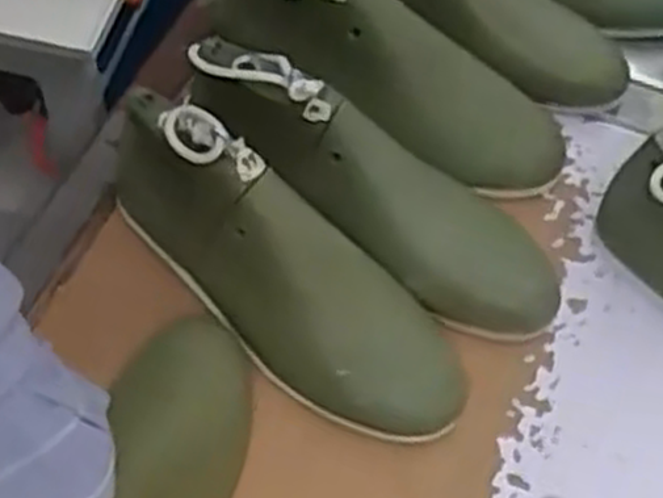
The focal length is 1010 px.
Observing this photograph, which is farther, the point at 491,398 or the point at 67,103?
the point at 67,103

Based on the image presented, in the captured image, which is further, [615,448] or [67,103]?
[67,103]

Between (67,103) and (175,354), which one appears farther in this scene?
(67,103)

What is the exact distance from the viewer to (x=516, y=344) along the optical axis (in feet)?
2.020

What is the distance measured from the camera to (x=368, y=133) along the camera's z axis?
24.14 inches

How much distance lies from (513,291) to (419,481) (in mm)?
134

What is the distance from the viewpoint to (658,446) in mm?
592

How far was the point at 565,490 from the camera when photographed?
579 mm

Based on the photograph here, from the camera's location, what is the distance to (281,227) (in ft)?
1.907

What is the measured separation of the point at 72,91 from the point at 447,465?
23.08 inches

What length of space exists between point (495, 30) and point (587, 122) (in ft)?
0.300

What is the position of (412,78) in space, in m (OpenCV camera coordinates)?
(0.054, -0.114, 0.682)

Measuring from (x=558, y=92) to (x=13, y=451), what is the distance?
1.601 ft

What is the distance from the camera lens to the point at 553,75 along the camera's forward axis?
0.717 metres

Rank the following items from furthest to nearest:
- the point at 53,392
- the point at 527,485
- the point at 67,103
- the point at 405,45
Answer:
the point at 67,103
the point at 405,45
the point at 527,485
the point at 53,392

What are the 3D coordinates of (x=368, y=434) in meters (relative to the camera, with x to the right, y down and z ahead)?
(0.021, 0.107, 0.582)

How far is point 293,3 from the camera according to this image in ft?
2.256

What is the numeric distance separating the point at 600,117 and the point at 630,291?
0.143 meters

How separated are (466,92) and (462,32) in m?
0.051

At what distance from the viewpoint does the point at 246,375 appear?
59.1 centimetres

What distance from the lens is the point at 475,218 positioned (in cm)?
63.6

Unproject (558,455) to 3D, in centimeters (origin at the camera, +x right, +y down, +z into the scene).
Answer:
(13.1, 11.9, 58.8)

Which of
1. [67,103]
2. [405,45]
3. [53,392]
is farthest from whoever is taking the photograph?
[67,103]
